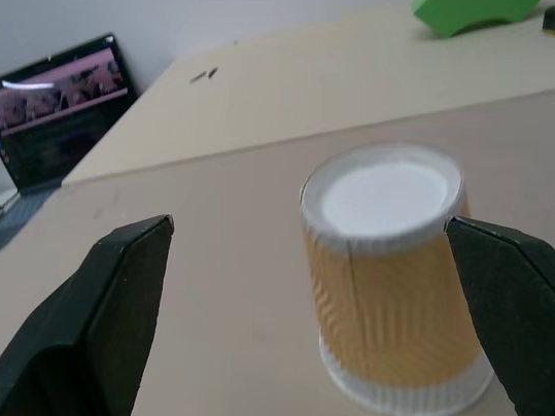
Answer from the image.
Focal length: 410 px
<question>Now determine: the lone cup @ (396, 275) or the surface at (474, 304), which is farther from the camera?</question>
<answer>The lone cup @ (396, 275).</answer>
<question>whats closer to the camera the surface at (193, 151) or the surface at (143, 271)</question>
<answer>The surface at (143, 271).</answer>
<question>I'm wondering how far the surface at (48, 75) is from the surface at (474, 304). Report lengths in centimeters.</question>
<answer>85.9cm.</answer>
